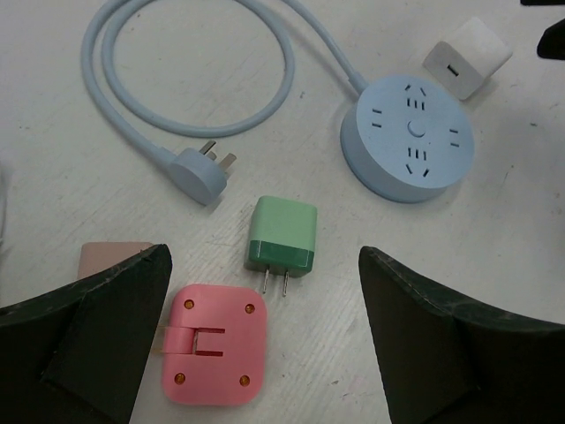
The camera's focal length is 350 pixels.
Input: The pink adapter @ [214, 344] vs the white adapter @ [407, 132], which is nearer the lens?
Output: The closer one is the pink adapter.
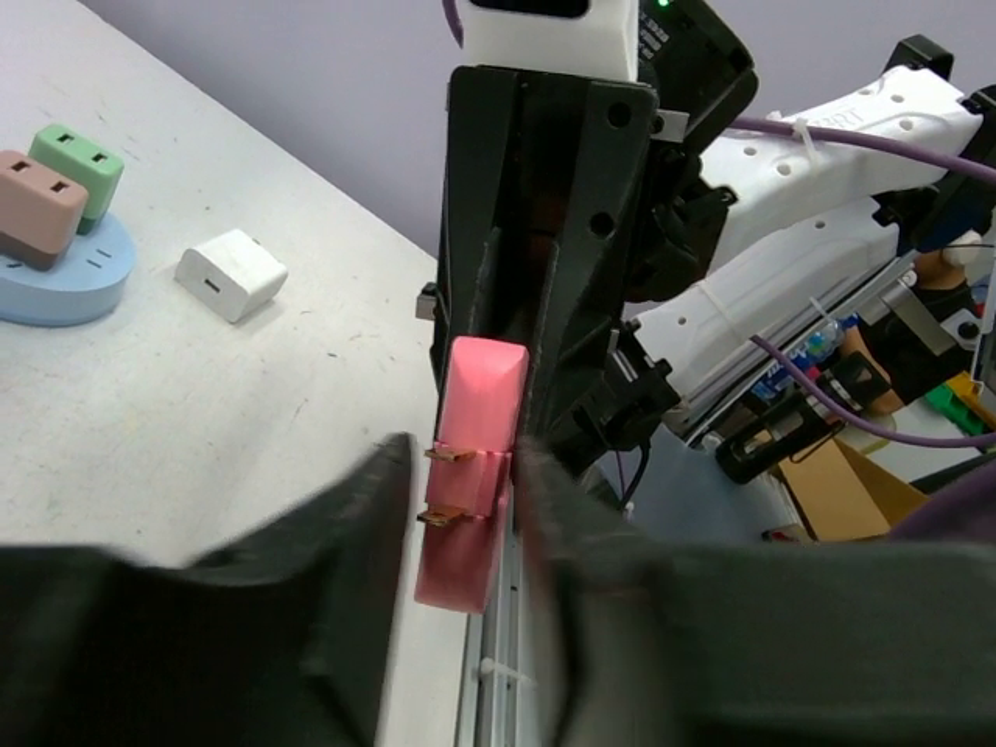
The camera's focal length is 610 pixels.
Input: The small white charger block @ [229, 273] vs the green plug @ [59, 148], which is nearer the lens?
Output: The closer one is the green plug.
